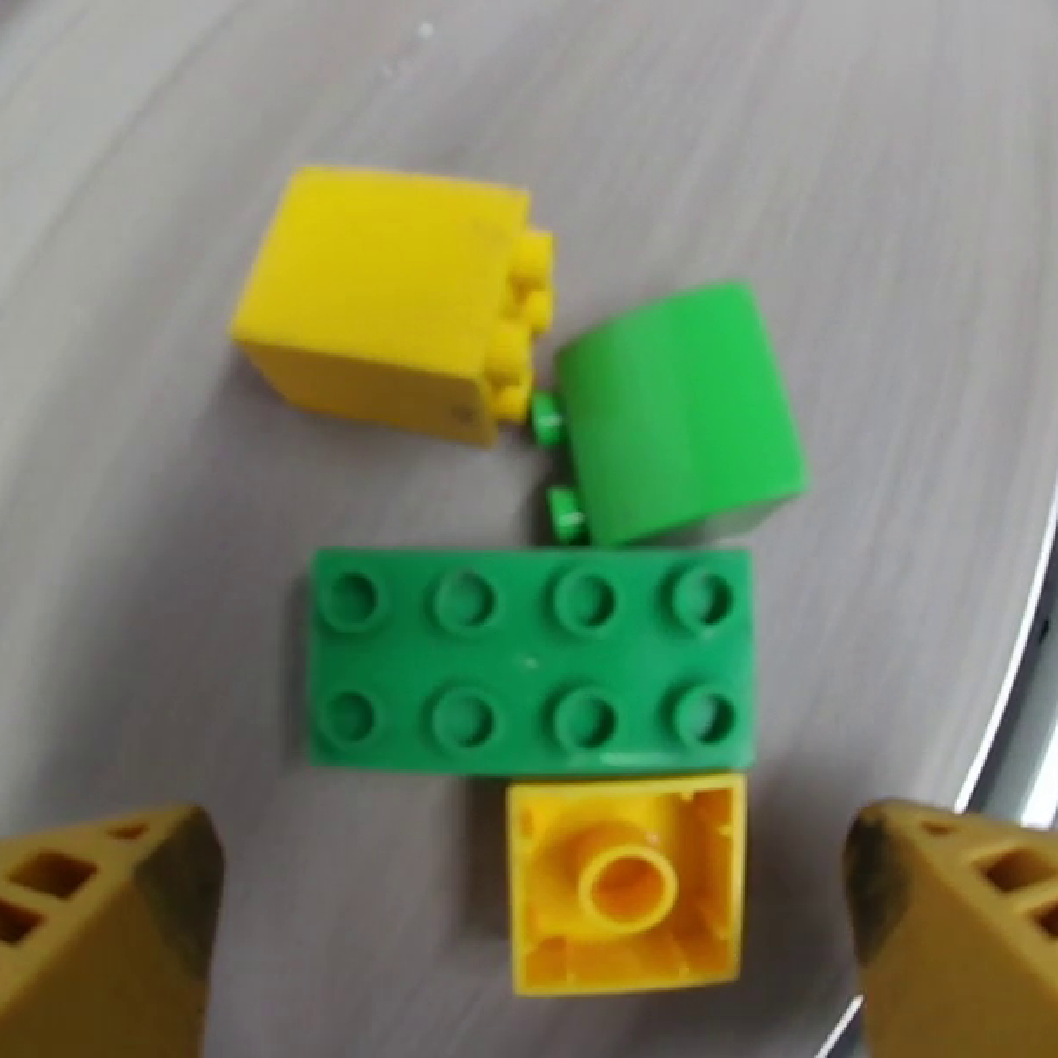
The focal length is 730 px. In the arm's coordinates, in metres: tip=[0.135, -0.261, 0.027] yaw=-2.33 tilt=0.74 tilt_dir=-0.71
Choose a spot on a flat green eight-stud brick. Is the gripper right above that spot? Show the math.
Flat green eight-stud brick: at (531, 658)
Spot straight below the gripper: (535, 861)
Error right in the image ≈ 0.000 m
Error up in the image ≈ 0.029 m
Image right, in the arm's axes = (cos(yaw), sin(yaw)) = (cos(-2.33), sin(-2.33)) = (-0.688, -0.725)
Image up, in the arm's axes = (-sin(yaw), cos(yaw)) = (0.725, -0.688)
Move = error right · image right + error up · image up = 0.000 · (-0.688, -0.725) + 0.029 · (0.725, -0.688) = (0.021, -0.020) m
Target = tip + move = (0.135, -0.261) + (0.021, -0.020) = (0.156, -0.281) m
Distance to move = √(0.021² + (-0.020)²) = 0.029 m
Lined up (within 0.02 m)? 0.029 ≥ 0.02, so no
